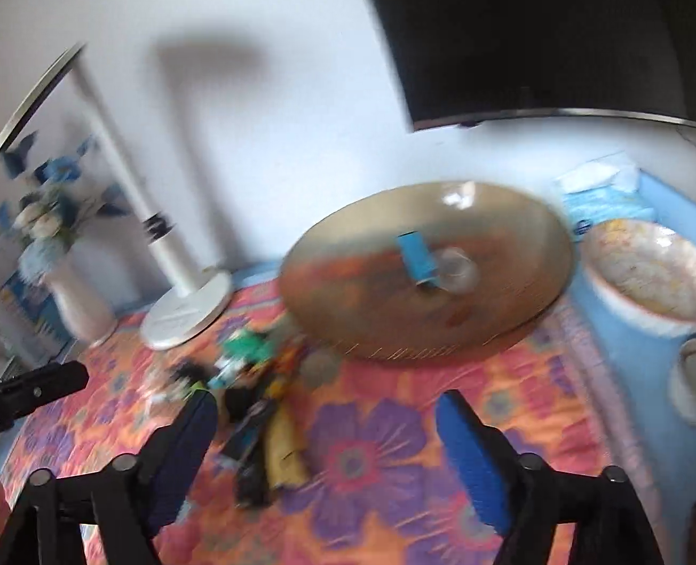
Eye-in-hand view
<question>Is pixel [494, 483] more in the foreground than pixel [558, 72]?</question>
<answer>Yes.</answer>
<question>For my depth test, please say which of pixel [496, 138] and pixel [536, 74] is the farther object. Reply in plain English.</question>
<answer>That's pixel [496, 138].</answer>
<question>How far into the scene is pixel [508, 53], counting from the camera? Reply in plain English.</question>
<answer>I'd estimate 9.5 in.</answer>
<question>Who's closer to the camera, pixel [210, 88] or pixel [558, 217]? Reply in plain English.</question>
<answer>Pretty sure it's pixel [558, 217].</answer>
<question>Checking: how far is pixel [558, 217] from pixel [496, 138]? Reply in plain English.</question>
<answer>7.7 in or so.</answer>
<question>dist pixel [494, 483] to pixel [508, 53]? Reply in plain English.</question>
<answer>14.0 in</answer>
